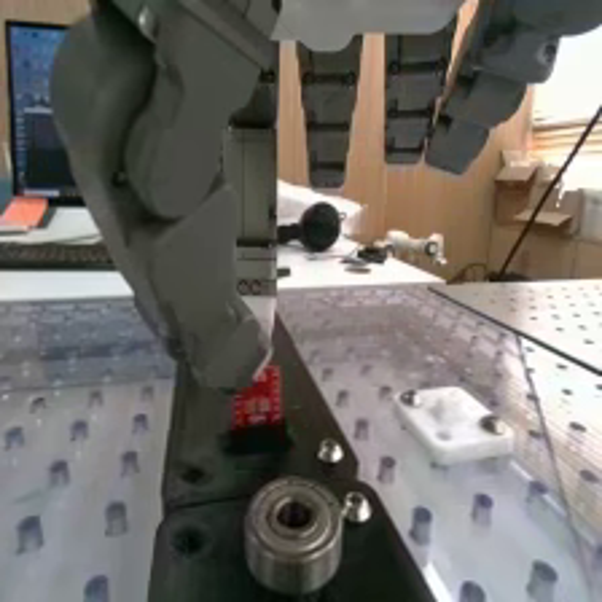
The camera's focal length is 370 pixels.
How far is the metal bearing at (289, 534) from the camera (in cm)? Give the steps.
Actual size ≈ 2.2 cm
Edge pixels: (246, 526), (341, 545)
Apparent size = √((341 - 246)² + (545 - 526)²) = 97 px
Depth = focal length × actual size / apparent size = 370 × 2.2 / 97 = 8.4 cm
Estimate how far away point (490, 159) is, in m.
3.081
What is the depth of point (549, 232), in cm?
266.5
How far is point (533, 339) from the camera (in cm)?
28.2
